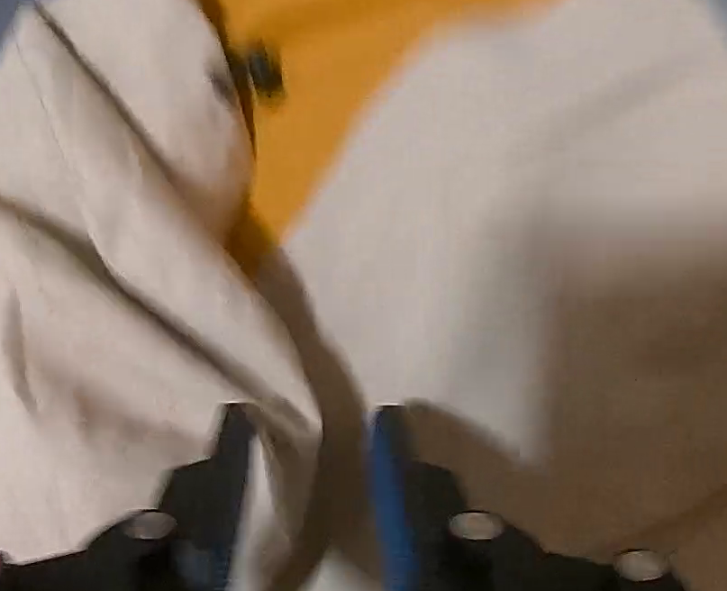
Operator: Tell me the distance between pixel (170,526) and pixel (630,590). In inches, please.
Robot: ~2.8 inches
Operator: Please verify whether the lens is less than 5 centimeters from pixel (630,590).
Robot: no
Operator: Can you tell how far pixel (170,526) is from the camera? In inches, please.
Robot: ~3.1 inches
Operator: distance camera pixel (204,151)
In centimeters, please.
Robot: ~18.5 centimeters
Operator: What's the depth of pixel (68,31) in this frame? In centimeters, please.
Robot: ~20.4 centimeters
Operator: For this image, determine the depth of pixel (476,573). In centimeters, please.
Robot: ~7.7 centimeters
